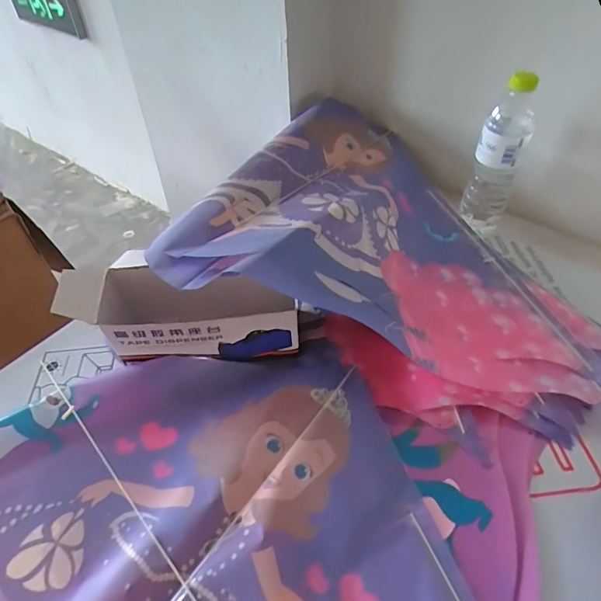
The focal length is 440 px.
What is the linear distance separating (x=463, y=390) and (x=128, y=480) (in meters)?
0.369

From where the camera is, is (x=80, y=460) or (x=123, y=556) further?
(x=80, y=460)

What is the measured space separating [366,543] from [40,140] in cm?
226.8

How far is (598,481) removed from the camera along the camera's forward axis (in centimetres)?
43.7

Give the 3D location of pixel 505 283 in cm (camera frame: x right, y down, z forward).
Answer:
(27.3, -2.3, 58.5)

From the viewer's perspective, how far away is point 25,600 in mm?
385

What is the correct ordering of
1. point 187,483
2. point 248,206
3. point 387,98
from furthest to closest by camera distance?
point 387,98
point 248,206
point 187,483

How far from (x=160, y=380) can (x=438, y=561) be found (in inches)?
13.44

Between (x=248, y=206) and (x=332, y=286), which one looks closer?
(x=332, y=286)

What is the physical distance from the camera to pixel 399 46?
0.817 m

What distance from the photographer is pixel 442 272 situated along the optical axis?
589mm

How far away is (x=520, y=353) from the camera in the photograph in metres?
0.506

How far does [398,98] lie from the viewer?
888mm

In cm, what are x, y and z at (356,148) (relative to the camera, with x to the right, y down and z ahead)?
(9.1, -24.9, 72.2)

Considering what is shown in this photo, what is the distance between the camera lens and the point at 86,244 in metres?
1.483

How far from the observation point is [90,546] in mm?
412

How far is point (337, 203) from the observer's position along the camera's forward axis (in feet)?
1.825

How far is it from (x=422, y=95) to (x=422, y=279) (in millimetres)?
515

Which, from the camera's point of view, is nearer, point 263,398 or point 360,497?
point 360,497

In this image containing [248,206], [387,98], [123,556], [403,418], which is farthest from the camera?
[387,98]

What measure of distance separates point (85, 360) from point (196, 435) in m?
0.195

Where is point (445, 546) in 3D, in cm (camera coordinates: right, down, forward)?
(13.3, 22.5, 40.2)

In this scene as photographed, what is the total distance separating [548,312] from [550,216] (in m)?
0.205
